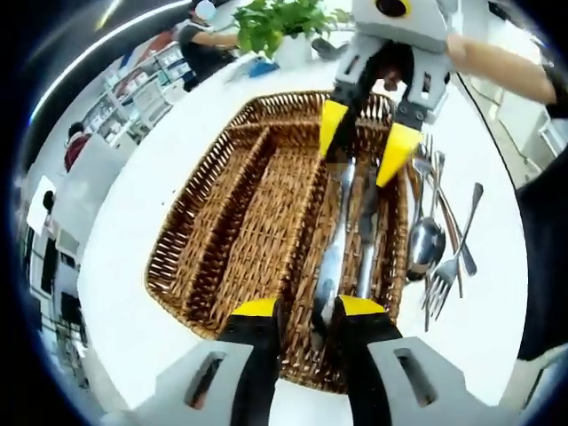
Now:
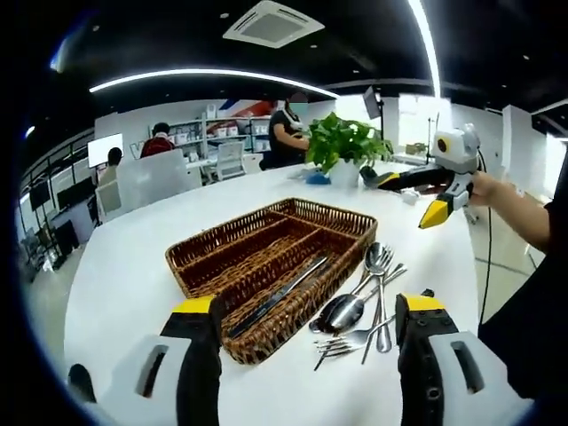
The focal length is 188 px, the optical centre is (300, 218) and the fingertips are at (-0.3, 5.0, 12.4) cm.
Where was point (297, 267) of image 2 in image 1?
[327, 194]
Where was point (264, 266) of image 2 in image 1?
[298, 230]
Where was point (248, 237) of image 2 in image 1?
[233, 186]
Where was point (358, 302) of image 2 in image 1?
[425, 223]
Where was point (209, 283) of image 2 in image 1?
[224, 289]
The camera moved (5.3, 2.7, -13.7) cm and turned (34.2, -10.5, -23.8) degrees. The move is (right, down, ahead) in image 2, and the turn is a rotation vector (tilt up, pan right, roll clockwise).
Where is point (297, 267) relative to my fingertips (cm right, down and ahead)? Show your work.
Same point in image 1: (327, 194)
Lens distortion: small
With the camera's turn undone = (327, 194) rotated by (-34.2, 10.5, 23.8) degrees = (352, 337)
Disparity in y = 337 - 267 = 70 px
Pixels from centre = 337 - 218 = 119 px
Depth = (focal length · move down - pixels from centre · move ahead) / disparity = (188 · 2.7 - 119 · (-13.7)) / 70 = (507.6 - (-1630.3)) / 70 = 2137.9 / 70 = 30.5 cm
Right of the camera ≈ -0.5 cm
Down from the camera ≈ 8.3 cm
From the fingertips = (right, down, depth) - fingertips = (-0.5, 8.3, 30.5) - (-0.3, 5.0, 12.4) = (-0.2, 3.3, 18.1) cm
Between the fingers? no
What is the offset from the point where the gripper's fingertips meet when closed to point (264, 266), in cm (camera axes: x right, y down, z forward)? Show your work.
Same point in image 1: (298, 230)
Lens distortion: small
With the camera's turn undone = (298, 230) rotated by (-34.2, 10.5, 23.8) degrees = (303, 367)
Disparity in y = 367 - 266 = 101 px
Pixels from centre = 367 - 218 = 149 px
Depth = (focal length · move down - pixels from centre · move ahead) / disparity = (188 · 2.7 - 149 · (-13.7)) / 101 = (507.6 - (-2041.3)) / 101 = 2548.9 / 101 = 25.2 cm
Right of the camera ≈ -5.1 cm
Down from the camera ≈ 6.8 cm
From the fingertips = (right, down, depth) - fingertips = (-5.1, 6.8, 25.2) - (-0.3, 5.0, 12.4) = (-4.8, 1.8, 12.8) cm
Between the fingers? no
